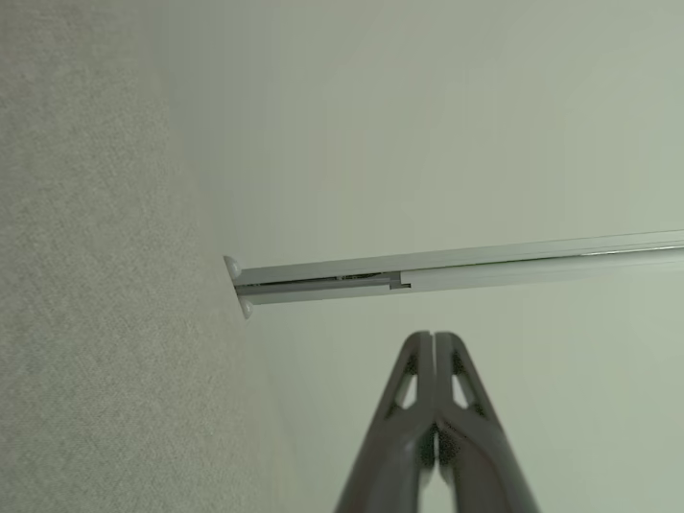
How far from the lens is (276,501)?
0.429 metres

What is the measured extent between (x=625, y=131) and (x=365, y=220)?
0.397m

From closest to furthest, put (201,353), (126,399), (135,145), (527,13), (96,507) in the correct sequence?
(96,507) < (126,399) < (135,145) < (201,353) < (527,13)

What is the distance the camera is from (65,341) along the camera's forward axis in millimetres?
223

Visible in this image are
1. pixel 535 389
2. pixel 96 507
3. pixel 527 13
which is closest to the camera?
pixel 96 507

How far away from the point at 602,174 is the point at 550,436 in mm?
539

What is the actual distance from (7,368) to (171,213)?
0.550 feet

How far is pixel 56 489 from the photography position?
200 millimetres

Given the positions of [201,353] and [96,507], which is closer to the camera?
[96,507]

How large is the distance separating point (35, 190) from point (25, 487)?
118 millimetres

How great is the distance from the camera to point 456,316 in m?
0.783

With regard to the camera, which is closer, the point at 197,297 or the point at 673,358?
the point at 197,297

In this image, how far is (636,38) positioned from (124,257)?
0.642 m

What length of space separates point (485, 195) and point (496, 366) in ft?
1.064

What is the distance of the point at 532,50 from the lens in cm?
60.5

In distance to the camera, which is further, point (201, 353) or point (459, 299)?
point (459, 299)

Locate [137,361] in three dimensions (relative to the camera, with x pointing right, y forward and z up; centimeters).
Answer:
(-10.4, 26.8, -5.6)

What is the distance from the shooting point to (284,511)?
1.460ft

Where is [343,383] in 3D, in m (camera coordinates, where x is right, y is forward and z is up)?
(0.005, 0.867, -0.231)

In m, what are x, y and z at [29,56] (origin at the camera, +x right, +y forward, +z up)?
(-0.131, 0.239, 0.085)

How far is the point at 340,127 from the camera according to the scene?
681 mm

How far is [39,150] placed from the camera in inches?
9.21

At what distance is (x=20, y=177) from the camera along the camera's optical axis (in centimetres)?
21.9
